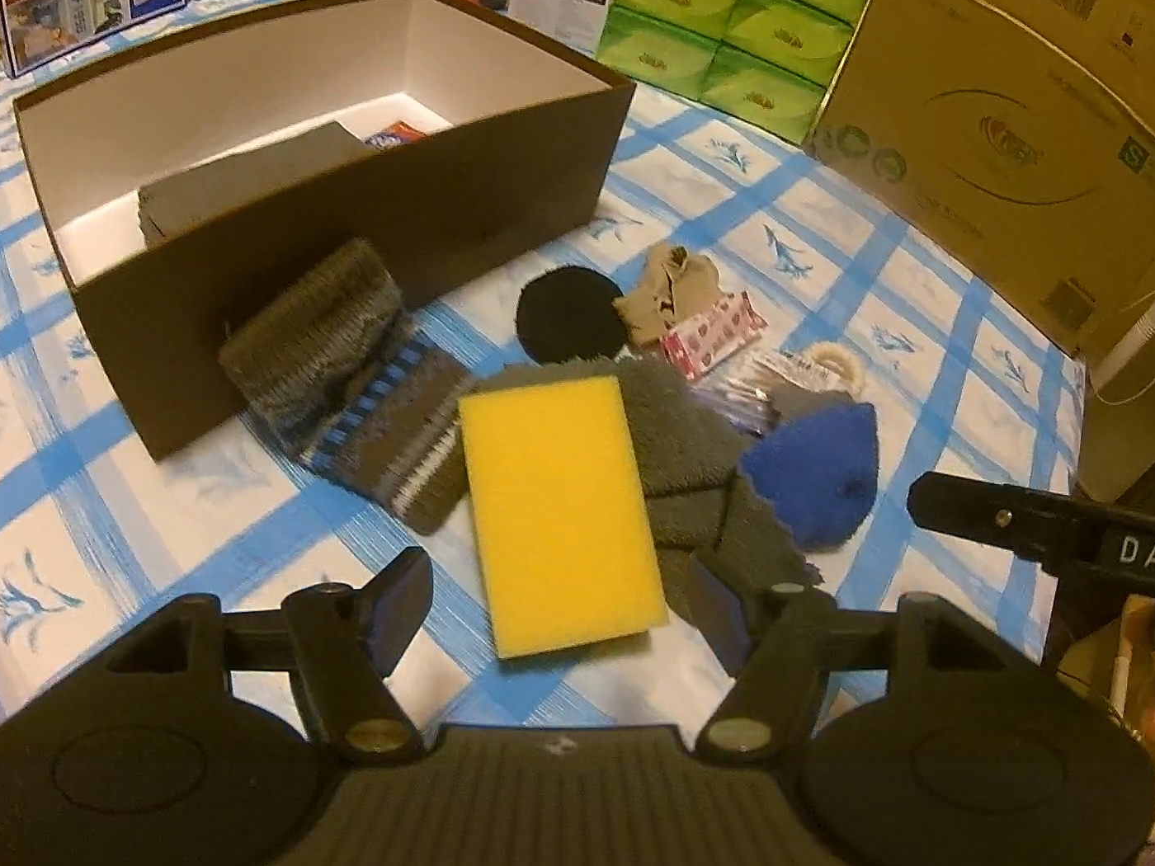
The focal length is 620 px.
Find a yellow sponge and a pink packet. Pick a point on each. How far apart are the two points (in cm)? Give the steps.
Yellow sponge: pixel (558, 513), depth ≈ 24.2 cm
Pink packet: pixel (711, 331), depth ≈ 37.5 cm
Gap across the image ≈ 13.1 cm
Depth gap = 37.5 - 24.2 = 13.3 cm
Distance = √(gap across the image² + depth gap²) = √(13.1² + 13.3²) = 18.7 cm
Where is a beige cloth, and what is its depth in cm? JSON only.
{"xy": [666, 290], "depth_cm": 38.8}
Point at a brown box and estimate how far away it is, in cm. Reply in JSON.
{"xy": [381, 216], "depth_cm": 27.6}
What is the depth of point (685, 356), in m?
0.36
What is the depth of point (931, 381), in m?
0.43
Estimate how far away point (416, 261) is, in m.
0.32
